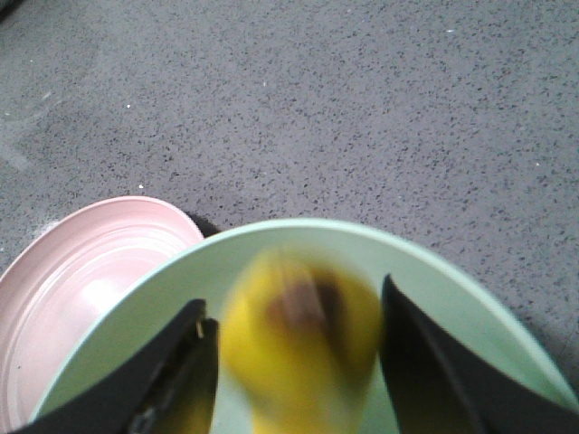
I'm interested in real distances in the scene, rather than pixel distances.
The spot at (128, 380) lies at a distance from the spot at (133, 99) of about 401 millimetres.
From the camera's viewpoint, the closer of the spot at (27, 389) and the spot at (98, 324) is the spot at (98, 324).
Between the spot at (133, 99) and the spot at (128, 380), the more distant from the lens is the spot at (133, 99).
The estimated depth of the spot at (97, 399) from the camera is 71 millimetres.
